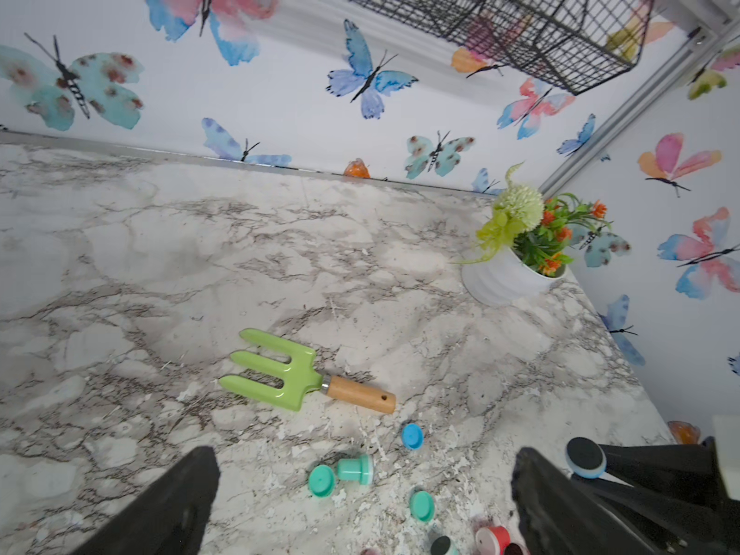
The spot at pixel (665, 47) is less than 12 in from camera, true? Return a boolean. False
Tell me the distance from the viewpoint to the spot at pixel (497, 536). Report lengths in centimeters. About 33.1 cm from the camera.
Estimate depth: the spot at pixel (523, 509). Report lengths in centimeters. About 8.6 cm from the camera.
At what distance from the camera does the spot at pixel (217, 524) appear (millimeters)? Roughly 263 mm from the viewpoint.
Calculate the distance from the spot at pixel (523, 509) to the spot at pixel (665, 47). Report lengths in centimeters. Close to 81.0 cm.
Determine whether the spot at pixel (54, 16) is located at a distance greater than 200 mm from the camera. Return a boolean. True
